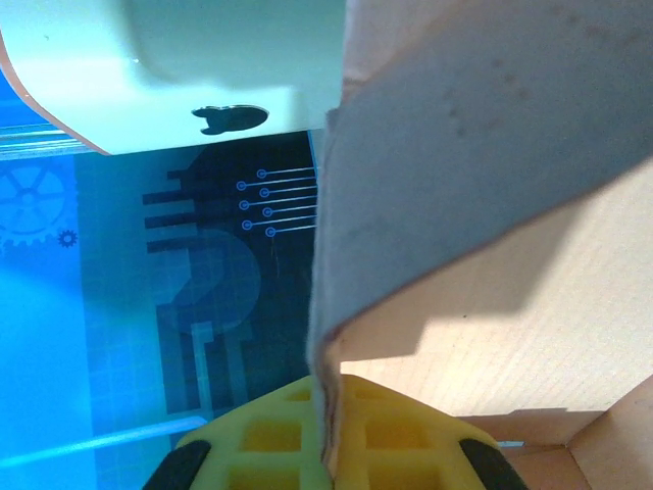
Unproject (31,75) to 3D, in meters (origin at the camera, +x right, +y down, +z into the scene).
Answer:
(-0.120, -0.070, 0.160)

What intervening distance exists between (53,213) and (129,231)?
0.127 meters

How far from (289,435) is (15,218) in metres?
0.778

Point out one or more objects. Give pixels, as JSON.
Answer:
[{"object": "box", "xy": [490, 152]}]

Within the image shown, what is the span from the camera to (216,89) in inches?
7.54

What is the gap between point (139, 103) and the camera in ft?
0.628

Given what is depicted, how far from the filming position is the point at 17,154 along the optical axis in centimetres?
66.1

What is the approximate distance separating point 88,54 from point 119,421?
61.6 centimetres

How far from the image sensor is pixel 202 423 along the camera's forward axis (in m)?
0.631

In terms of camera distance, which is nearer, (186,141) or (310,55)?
(310,55)

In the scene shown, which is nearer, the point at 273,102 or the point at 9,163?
the point at 273,102

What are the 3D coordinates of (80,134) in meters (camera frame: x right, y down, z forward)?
(-0.132, -0.061, 0.211)

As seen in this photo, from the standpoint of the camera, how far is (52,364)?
61.8cm

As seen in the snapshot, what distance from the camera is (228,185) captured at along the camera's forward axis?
0.716 m

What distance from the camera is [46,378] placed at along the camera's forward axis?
2.012 feet

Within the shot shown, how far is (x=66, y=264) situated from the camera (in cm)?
65.1

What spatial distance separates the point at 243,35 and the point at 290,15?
2.3cm

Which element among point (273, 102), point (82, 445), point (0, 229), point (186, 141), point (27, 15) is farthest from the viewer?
point (0, 229)
